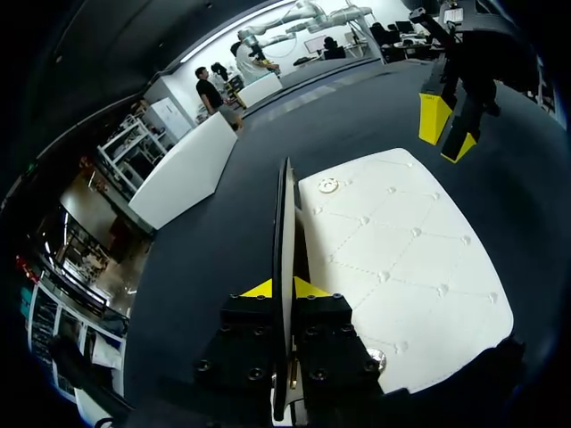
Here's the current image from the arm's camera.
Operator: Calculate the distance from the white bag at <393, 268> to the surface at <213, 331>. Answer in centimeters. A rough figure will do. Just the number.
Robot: 23
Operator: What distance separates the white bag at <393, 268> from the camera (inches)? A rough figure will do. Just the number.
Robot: 4
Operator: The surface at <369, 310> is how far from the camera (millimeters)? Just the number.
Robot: 91
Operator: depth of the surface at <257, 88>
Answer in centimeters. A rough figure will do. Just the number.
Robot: 124
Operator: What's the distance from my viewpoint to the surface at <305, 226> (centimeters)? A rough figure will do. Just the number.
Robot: 16
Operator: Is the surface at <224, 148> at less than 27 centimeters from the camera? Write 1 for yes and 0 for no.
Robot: 0
